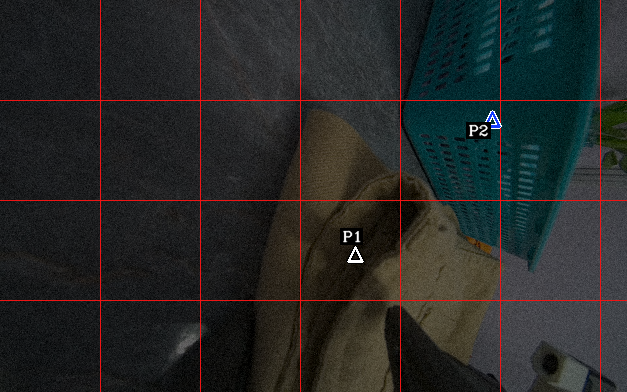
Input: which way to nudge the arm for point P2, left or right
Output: I'd say right.
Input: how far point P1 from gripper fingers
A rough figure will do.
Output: I estimate 3 centimetres.
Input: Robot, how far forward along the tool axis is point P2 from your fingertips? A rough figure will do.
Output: Close to 8 centimetres.
